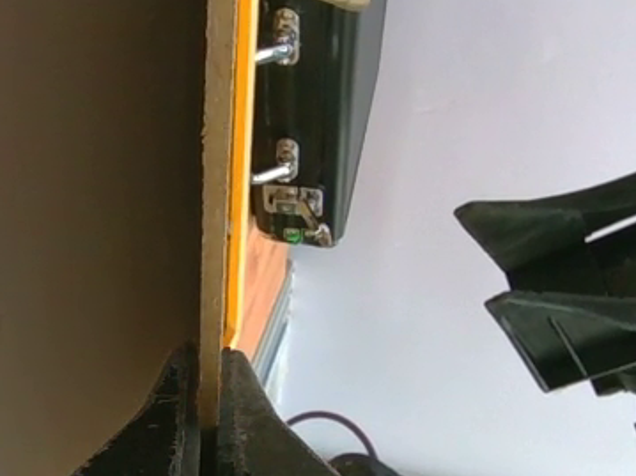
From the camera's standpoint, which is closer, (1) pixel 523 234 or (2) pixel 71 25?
(2) pixel 71 25

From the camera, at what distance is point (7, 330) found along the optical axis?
0.177 metres

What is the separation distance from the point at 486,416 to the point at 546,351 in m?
0.553

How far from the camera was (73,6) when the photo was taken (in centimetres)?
17.7

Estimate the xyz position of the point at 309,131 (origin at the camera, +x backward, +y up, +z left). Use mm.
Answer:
(-479, 65, 7)

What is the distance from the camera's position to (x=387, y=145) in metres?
0.796

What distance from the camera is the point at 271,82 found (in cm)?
45.1

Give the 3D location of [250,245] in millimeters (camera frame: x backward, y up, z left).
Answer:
(-585, -6, 53)

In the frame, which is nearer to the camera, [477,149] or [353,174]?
[353,174]

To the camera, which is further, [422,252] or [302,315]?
[302,315]

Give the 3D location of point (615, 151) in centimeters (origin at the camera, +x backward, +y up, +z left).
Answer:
(-76.4, 8.1, -27.5)

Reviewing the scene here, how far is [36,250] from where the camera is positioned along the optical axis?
18.1cm

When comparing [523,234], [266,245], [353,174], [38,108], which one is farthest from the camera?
[266,245]

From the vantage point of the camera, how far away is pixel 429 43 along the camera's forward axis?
74.0 cm

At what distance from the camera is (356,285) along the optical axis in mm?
885

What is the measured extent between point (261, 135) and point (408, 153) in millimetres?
336

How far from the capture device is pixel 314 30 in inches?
16.43

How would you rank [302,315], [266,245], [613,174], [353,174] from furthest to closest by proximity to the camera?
[302,315]
[613,174]
[266,245]
[353,174]

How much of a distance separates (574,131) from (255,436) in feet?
2.361

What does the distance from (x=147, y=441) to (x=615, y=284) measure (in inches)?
15.23

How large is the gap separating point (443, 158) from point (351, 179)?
0.876 ft

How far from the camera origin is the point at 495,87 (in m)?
0.751

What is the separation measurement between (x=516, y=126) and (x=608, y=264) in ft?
1.136
